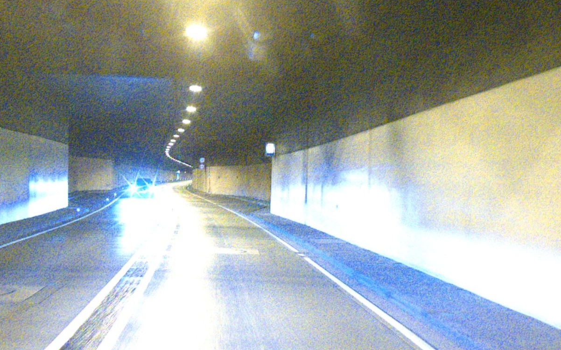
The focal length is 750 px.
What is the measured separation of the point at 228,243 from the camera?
18643mm

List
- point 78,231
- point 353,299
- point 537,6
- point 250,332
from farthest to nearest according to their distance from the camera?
1. point 78,231
2. point 353,299
3. point 537,6
4. point 250,332

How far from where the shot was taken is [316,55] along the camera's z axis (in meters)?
21.3

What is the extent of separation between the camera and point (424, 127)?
1307cm

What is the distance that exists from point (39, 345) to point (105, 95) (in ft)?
90.1

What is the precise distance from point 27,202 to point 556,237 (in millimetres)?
20432

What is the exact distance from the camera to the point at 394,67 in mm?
15022

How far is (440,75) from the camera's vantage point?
12.2 metres

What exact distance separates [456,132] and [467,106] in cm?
47

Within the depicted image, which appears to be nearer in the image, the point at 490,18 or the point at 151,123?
the point at 490,18

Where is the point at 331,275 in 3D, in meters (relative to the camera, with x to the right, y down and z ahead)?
(0.84, 1.61, 12.62)

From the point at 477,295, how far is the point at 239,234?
42.4ft

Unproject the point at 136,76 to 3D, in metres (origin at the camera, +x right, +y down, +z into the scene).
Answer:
(-5.01, -3.28, 26.23)

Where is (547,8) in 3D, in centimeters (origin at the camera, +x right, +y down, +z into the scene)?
(295, -176, 850)

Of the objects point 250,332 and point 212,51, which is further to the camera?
point 212,51

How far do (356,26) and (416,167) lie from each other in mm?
4874

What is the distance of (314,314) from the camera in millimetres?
9012

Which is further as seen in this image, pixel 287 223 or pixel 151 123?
pixel 151 123

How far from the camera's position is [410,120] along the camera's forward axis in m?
14.0

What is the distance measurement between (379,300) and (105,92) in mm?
24066

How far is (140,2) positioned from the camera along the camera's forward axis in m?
15.0

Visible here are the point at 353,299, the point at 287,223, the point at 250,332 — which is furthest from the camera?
the point at 287,223

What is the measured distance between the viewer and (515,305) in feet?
29.3
